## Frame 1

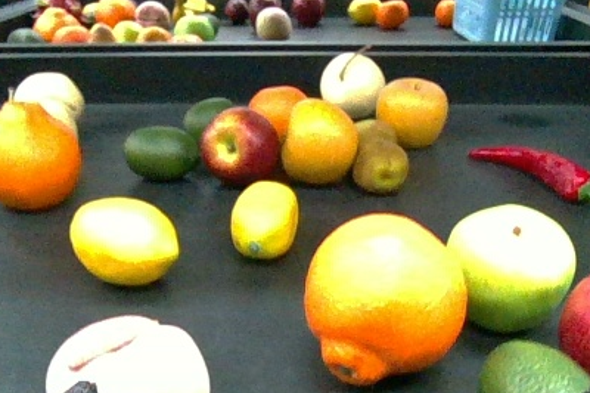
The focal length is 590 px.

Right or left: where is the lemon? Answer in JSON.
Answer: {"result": "left"}
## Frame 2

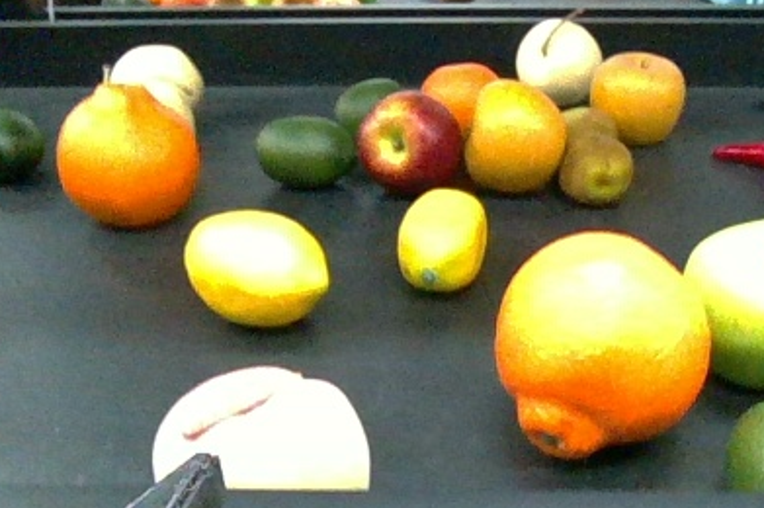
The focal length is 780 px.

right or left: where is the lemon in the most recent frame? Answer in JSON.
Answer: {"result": "left"}
